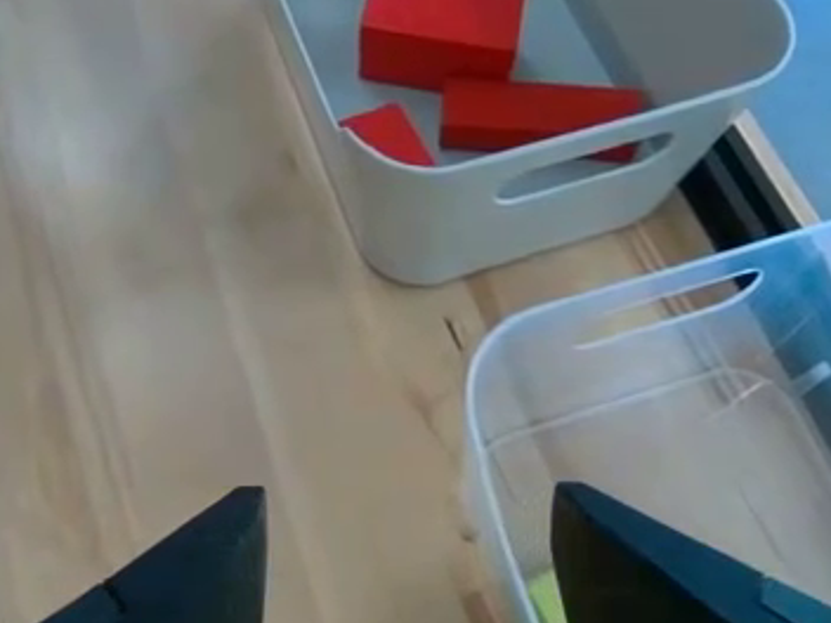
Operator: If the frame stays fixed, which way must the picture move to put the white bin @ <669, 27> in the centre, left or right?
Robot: Left.
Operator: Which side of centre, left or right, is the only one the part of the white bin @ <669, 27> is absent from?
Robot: Left.
